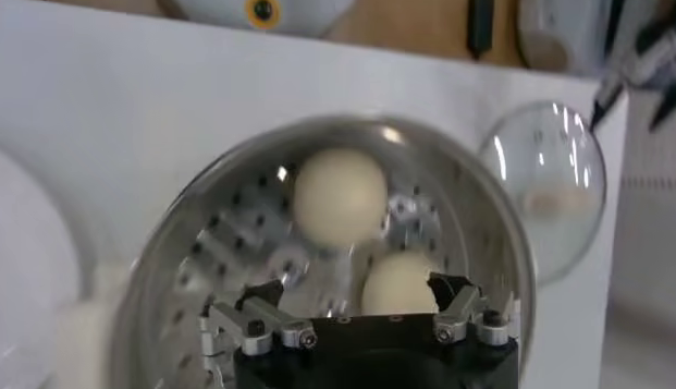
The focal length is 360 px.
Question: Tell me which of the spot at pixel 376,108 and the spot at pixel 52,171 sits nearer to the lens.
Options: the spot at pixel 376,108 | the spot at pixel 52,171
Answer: the spot at pixel 52,171

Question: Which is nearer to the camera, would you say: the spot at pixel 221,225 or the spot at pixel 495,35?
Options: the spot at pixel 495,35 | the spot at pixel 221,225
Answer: the spot at pixel 221,225

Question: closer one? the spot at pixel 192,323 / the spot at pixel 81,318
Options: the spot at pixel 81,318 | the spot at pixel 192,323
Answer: the spot at pixel 81,318

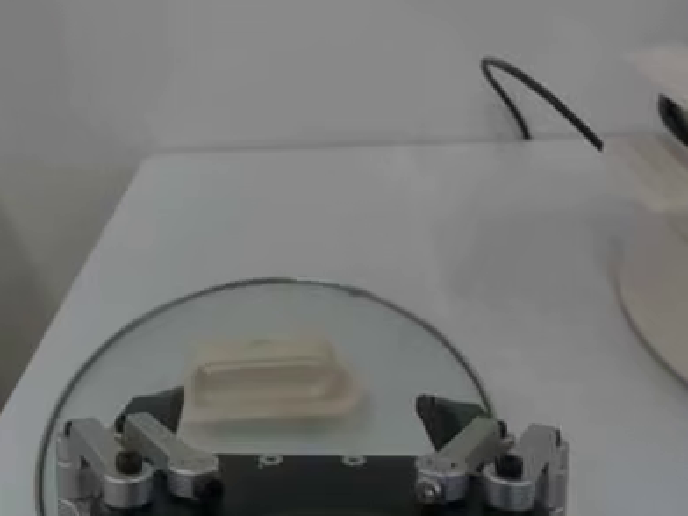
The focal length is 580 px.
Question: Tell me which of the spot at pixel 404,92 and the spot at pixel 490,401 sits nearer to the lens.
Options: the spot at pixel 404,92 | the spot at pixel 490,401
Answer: the spot at pixel 490,401

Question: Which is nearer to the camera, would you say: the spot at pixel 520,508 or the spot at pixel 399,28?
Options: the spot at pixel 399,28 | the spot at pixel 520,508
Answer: the spot at pixel 520,508

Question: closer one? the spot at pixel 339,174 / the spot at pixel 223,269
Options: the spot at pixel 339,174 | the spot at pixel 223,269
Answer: the spot at pixel 223,269

